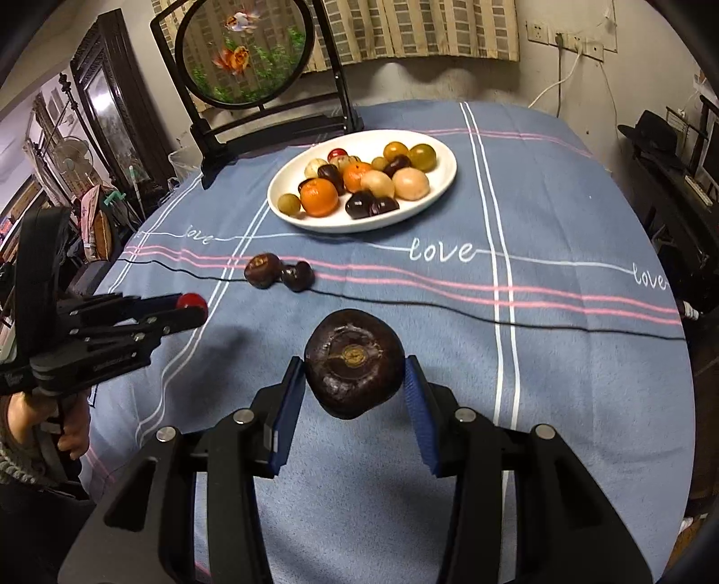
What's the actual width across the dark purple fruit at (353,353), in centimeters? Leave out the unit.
4.4
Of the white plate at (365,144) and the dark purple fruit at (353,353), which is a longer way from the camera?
white plate
